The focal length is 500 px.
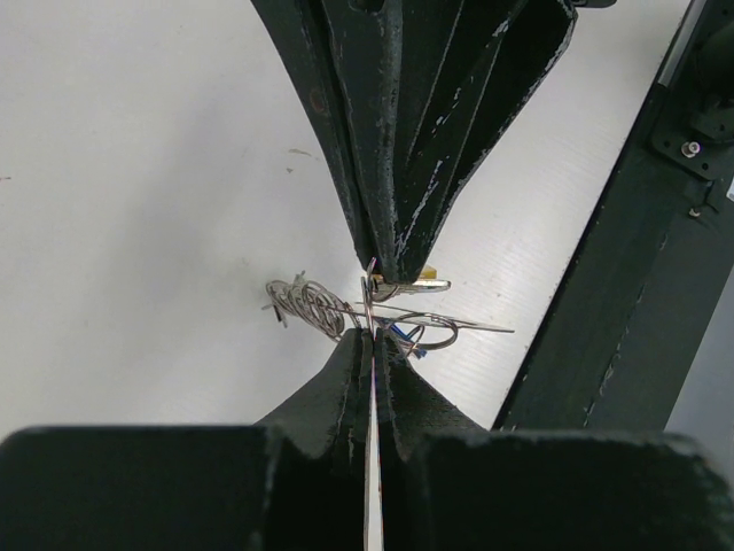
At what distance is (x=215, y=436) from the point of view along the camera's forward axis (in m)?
0.034

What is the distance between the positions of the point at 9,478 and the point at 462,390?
37.7 cm

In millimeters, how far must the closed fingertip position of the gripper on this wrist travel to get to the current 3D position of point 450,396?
257

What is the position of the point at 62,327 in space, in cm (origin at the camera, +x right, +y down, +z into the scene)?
(-21.9, 3.8, 36.1)

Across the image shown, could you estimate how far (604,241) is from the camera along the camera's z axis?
409 millimetres

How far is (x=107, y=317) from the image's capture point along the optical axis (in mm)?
365

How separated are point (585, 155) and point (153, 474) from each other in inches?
17.49

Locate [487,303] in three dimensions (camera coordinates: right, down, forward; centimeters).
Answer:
(9.7, 2.2, 39.5)

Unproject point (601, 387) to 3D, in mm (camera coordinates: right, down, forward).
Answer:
(192, 91, 399)

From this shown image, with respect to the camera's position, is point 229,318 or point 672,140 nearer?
point 229,318

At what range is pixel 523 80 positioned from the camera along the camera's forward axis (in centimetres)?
12.1

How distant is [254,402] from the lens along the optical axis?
0.371 m

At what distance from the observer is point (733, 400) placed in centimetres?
41.2

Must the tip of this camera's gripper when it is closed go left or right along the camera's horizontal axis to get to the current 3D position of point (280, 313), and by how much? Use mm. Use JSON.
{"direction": "left", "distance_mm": 67}

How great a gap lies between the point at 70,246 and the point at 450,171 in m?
0.335

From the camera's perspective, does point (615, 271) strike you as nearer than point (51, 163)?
No

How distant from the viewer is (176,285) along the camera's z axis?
1.219 feet

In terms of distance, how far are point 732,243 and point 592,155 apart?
0.147 meters

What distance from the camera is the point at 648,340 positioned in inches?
15.98

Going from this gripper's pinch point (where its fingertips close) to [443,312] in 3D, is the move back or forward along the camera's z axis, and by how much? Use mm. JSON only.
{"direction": "forward", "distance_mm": 242}

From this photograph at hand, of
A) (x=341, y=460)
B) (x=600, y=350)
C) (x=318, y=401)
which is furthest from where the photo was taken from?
(x=600, y=350)

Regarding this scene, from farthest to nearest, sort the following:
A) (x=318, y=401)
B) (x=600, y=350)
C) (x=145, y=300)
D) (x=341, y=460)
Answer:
(x=600, y=350) > (x=145, y=300) > (x=318, y=401) > (x=341, y=460)

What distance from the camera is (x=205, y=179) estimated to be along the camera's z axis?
0.380 m

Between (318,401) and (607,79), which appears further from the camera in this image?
(607,79)

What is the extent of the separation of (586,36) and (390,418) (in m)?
0.451

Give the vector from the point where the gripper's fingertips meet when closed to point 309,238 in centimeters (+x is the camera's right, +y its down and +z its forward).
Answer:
(-4.6, -4.8, 23.5)

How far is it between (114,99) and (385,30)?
360 millimetres
